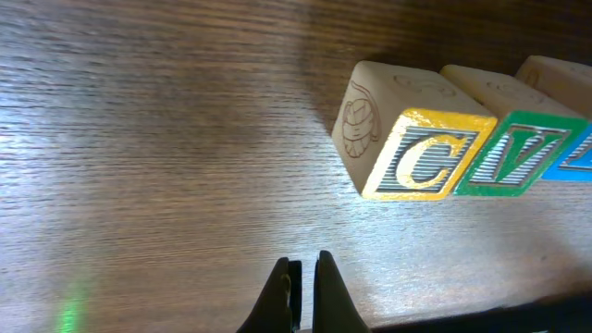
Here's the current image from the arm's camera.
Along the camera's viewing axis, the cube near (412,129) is 7.2 cm out.
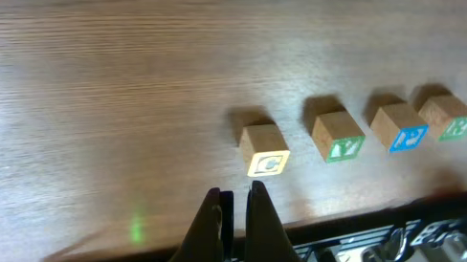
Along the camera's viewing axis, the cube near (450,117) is 27.2 cm out.
